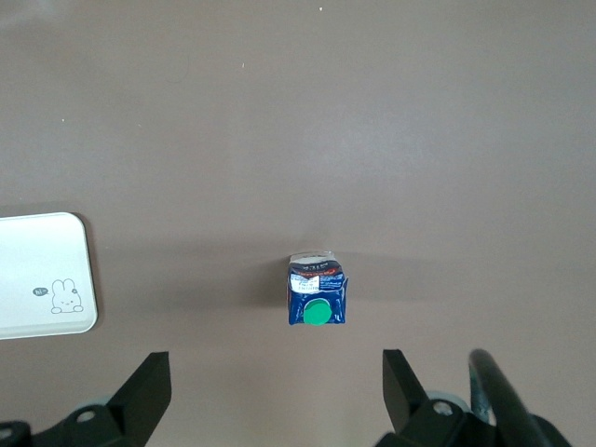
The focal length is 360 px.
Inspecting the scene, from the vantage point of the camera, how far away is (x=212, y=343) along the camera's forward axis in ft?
2.15

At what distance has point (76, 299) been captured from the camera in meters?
0.65

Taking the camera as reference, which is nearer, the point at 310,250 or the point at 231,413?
the point at 310,250

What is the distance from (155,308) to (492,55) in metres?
0.72

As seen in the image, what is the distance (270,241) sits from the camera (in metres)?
0.63

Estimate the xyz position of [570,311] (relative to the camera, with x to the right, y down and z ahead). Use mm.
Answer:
(478, 153, 631)

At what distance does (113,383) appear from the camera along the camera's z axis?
67.2 centimetres

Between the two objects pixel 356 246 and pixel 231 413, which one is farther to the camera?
pixel 231 413

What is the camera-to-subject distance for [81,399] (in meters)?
0.68

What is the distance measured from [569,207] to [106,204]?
801 mm

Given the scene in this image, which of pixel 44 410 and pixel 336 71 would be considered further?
pixel 44 410

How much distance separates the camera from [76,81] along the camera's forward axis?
60.8 cm

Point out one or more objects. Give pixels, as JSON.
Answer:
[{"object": "black cable", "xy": [504, 401]}]

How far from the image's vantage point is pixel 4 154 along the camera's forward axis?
62.5 centimetres

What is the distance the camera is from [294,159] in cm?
61.4

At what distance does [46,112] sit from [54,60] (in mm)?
88

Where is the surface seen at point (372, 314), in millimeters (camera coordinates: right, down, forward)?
(129, 159, 641)

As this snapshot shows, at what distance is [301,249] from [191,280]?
0.673ft
